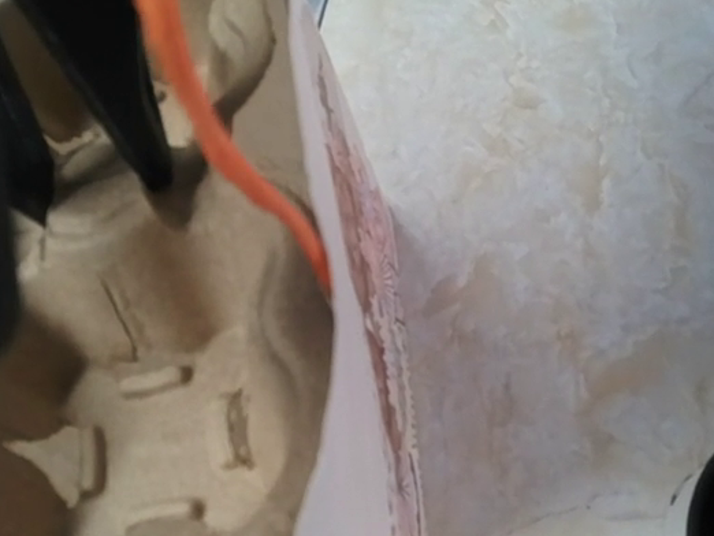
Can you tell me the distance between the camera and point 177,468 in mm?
158

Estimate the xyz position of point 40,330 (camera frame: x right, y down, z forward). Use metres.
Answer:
(-0.081, 0.016, 0.168)

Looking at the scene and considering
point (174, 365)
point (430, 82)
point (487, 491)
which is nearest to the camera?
point (174, 365)

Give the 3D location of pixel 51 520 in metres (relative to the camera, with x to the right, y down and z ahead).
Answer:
(-0.072, 0.059, 0.150)

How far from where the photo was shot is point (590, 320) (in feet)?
1.17

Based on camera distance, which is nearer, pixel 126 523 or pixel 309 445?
pixel 309 445

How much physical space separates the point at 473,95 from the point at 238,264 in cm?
29.3

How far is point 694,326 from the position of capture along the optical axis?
0.35m

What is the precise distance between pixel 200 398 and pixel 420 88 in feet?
1.01

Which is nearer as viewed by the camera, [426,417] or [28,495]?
[28,495]

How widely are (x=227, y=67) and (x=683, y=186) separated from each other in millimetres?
290

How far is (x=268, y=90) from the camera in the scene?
0.18 meters

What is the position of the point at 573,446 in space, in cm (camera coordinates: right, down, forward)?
(10.9, 9.0, 33.7)

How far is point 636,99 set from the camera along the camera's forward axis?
39.8cm

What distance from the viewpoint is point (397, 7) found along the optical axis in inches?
17.94

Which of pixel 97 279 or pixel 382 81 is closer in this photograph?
pixel 97 279

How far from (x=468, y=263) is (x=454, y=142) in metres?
0.08

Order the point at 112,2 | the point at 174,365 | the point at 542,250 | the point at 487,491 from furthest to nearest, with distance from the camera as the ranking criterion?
the point at 542,250, the point at 487,491, the point at 174,365, the point at 112,2

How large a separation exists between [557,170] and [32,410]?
0.32 m

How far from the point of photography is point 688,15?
41.3 centimetres

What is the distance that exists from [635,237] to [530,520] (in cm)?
16.2

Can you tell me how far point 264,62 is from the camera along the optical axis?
18.3cm

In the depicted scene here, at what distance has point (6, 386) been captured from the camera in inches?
6.19
